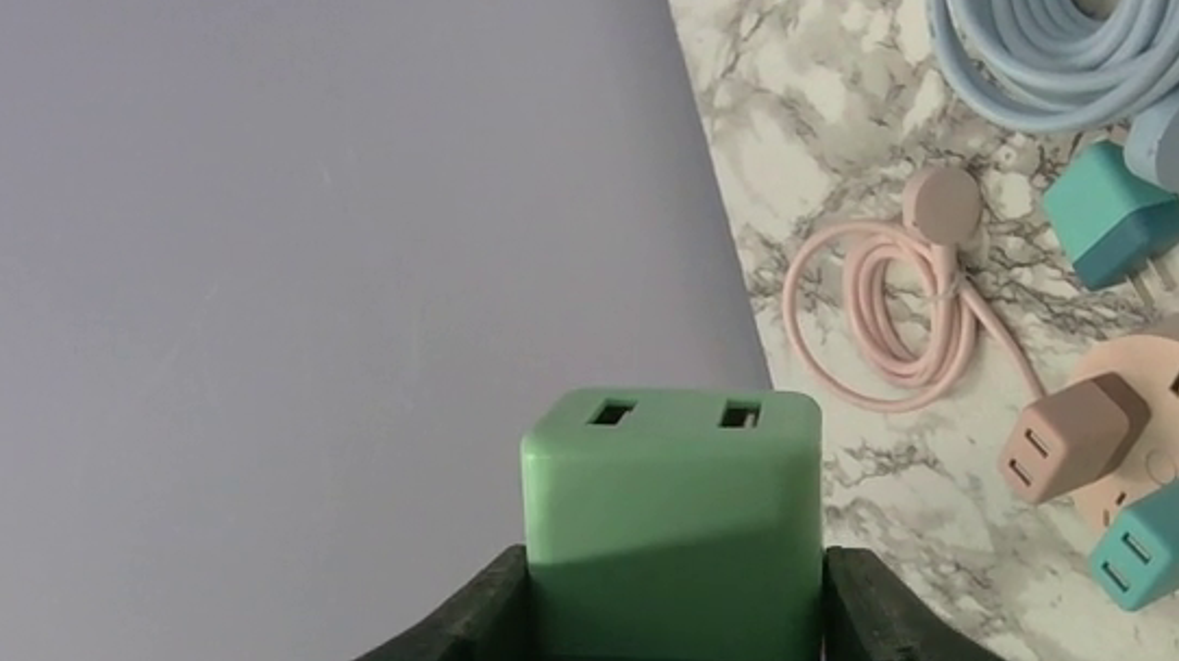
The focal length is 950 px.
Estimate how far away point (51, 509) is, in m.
0.565
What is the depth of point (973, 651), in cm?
9.9
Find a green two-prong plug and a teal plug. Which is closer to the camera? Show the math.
Green two-prong plug: pixel (671, 475), depth: about 12.1 cm
Teal plug: pixel (1171, 533), depth: about 32.0 cm
Comparison: 12.1 < 32.0
Closer to the camera: green two-prong plug
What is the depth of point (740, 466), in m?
0.120
